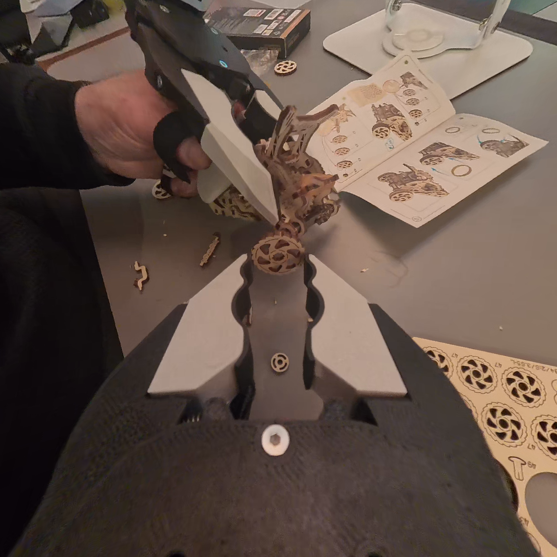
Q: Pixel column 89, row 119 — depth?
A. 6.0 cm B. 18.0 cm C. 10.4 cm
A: B.
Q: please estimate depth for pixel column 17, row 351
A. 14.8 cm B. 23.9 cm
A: A.
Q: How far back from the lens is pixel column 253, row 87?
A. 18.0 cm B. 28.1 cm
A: A.
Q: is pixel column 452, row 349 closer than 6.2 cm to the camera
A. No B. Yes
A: A.
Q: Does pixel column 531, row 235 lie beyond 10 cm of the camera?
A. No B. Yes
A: B.
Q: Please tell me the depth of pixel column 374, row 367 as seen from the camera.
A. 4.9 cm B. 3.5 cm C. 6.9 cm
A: C.
